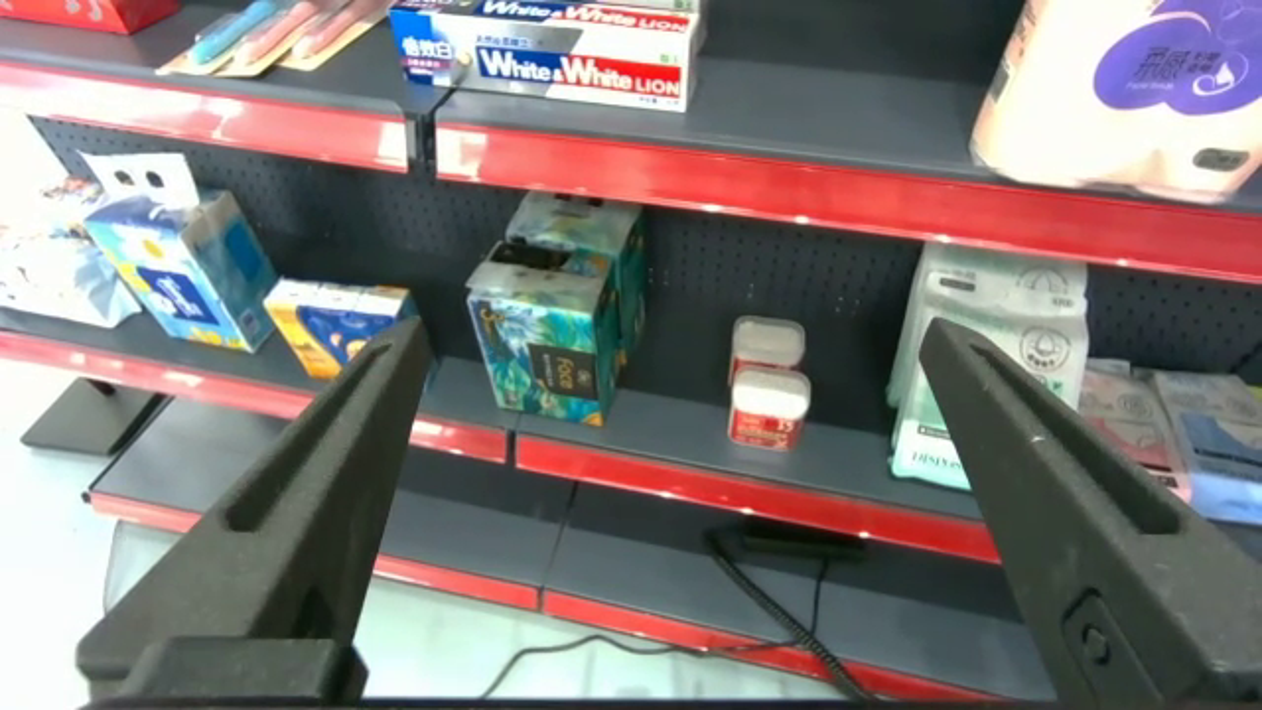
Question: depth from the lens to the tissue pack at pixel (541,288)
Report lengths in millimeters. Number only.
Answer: 623

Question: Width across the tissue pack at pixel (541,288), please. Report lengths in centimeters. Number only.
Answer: 14.9

